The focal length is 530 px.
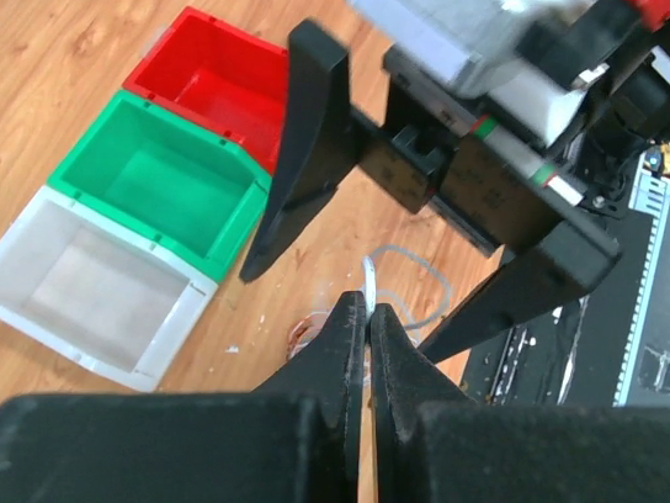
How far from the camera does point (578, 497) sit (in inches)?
1.19

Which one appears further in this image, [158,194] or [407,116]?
[158,194]

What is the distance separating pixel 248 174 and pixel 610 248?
444 millimetres

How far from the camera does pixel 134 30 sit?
0.660 metres

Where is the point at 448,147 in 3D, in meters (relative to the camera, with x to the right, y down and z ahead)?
(0.045, -0.041, 0.205)

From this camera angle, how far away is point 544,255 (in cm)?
15.2

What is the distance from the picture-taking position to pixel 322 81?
0.174 meters

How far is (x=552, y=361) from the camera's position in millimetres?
542

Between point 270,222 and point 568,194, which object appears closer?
point 568,194

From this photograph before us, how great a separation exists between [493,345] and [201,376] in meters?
0.300

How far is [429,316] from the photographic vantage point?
55.8 centimetres

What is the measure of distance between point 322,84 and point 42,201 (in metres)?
0.427

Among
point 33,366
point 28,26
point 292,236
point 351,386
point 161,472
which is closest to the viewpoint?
point 161,472

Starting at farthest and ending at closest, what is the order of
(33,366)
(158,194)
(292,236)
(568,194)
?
(158,194), (33,366), (292,236), (568,194)

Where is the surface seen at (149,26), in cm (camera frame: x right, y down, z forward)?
(-22.7, -27.7, 66.2)

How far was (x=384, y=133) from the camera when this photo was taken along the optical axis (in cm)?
21.3

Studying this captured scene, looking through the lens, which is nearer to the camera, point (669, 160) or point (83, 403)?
point (83, 403)

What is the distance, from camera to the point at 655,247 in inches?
22.73

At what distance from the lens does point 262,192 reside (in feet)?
1.833

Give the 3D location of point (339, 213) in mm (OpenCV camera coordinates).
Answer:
(6, -42, 591)

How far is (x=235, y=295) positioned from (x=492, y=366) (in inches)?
10.90

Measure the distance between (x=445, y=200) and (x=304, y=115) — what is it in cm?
8.0

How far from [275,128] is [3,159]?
30.2 centimetres
